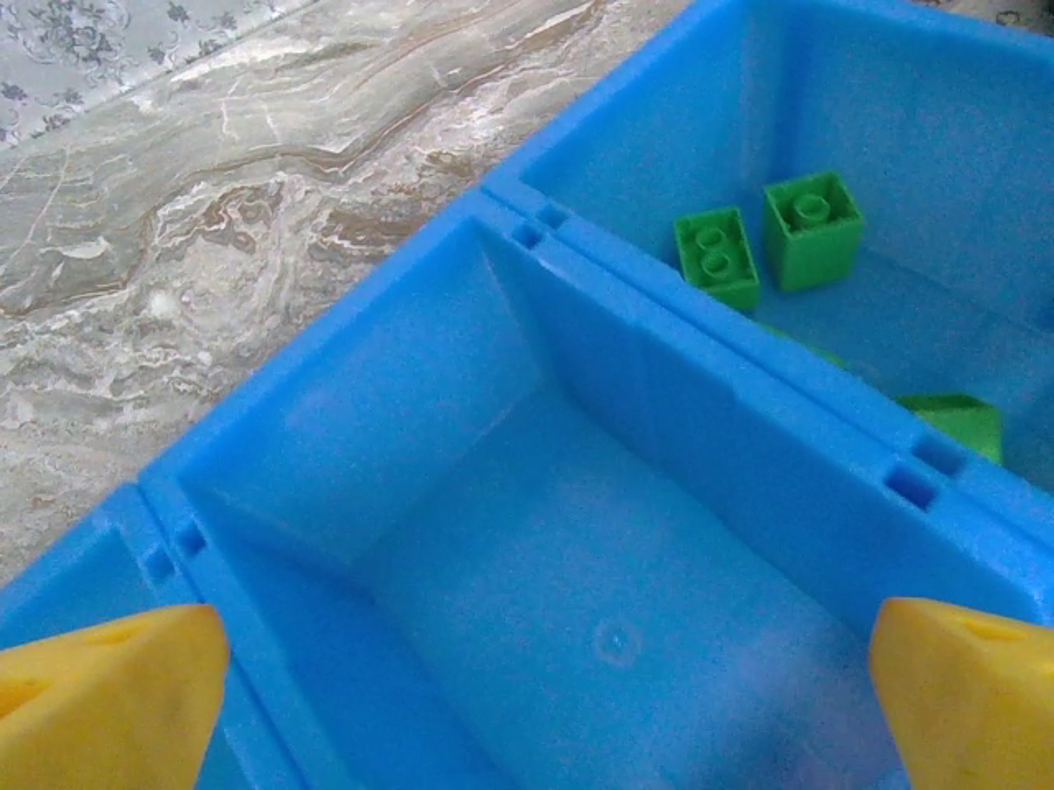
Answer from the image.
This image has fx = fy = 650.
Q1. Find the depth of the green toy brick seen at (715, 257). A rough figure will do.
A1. Roughly 12 inches from the viewpoint.

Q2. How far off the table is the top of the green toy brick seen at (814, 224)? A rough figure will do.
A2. Its top is 2 inches up.

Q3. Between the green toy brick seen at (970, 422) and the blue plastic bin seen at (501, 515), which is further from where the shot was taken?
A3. Looks like the blue plastic bin.

